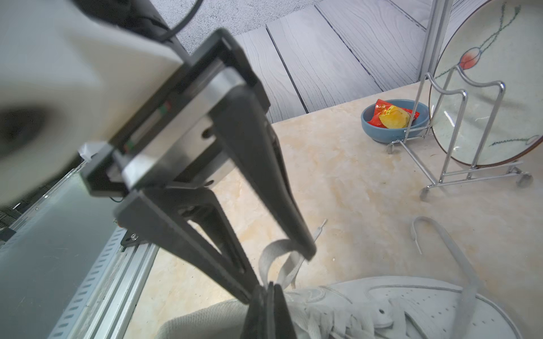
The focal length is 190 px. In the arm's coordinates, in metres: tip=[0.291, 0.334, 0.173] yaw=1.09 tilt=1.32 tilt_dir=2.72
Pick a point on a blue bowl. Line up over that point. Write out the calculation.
Blue bowl: pixel (385, 136)
Going straight down, the gripper lands: below the picture
Offset right in the picture ≈ 0.195 m
Offset up in the picture ≈ 0.282 m
Picture right, in the arm's axes = (cos(yaw), sin(yaw)) = (cos(1.09), sin(1.09)) = (0.462, 0.887)
Picture up, in the arm's axes = (-sin(yaw), cos(yaw)) = (-0.887, 0.462)
Move = offset right * picture right + offset up * picture up = 0.195 * (0.462, 0.887) + 0.282 * (-0.887, 0.462) = (-0.160, 0.303) m
Goal = tip + move = (0.291, 0.334) + (-0.160, 0.303) = (0.131, 0.637) m
Distance to move = sqrt((-0.160)^2 + 0.303^2) = 0.343 m
Lined up before the move (within 0.02 m)? 0.343 >= 0.02, so no
